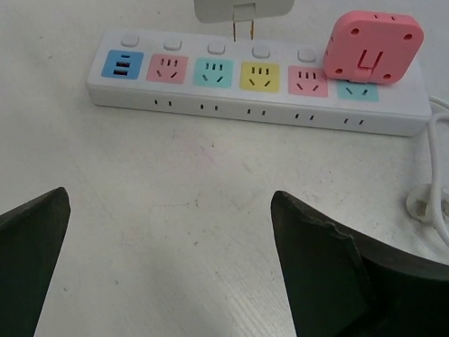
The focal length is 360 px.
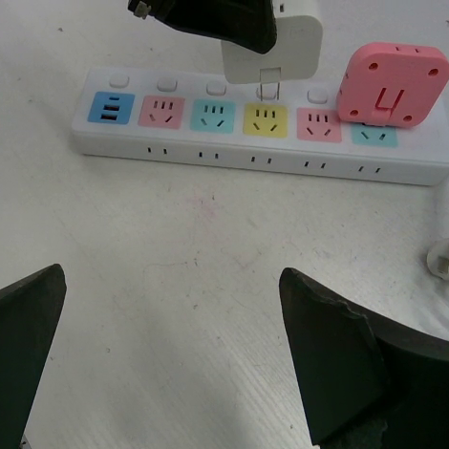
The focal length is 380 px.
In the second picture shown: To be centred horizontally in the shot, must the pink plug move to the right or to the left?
left
